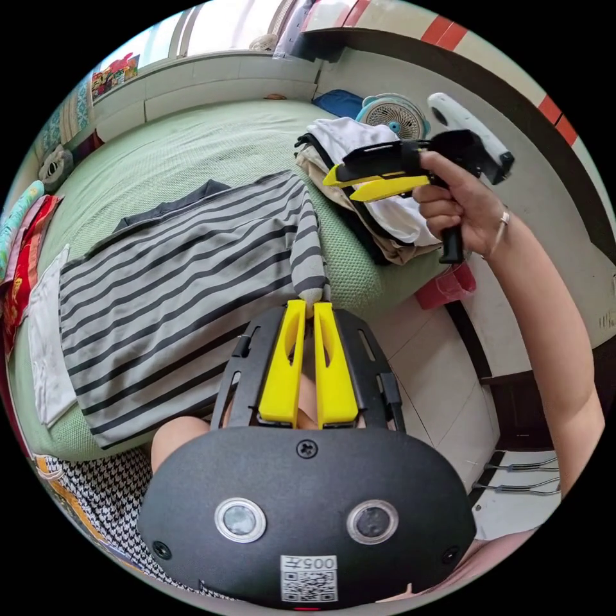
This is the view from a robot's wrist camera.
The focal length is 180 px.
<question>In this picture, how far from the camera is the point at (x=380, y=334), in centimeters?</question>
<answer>90.5</answer>
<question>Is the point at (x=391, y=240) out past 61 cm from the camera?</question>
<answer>no</answer>
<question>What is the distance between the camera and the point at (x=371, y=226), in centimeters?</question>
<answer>29.6</answer>
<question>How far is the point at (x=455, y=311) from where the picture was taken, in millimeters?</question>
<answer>1072</answer>
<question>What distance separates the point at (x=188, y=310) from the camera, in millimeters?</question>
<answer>238</answer>
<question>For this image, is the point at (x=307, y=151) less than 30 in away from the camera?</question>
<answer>yes</answer>
